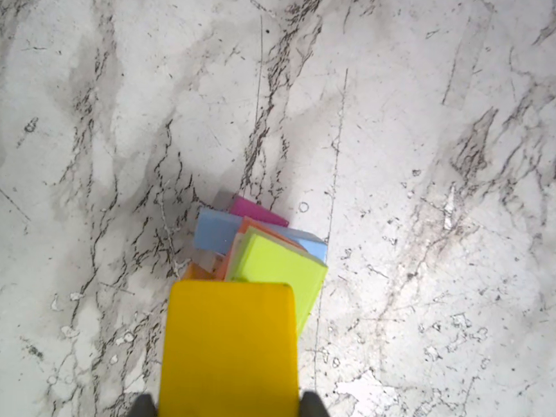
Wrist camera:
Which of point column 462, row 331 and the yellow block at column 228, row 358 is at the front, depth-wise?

The yellow block at column 228, row 358.

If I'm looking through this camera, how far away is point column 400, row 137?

25.0 cm.

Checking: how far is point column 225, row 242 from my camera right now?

19.4 cm.

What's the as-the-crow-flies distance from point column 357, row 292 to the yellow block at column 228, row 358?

17.0 cm.

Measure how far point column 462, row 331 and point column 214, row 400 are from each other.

21.3 cm.

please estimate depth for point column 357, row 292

25.5 cm.

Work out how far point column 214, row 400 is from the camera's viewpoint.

9.1 cm.

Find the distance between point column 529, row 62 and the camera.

25.8 cm.

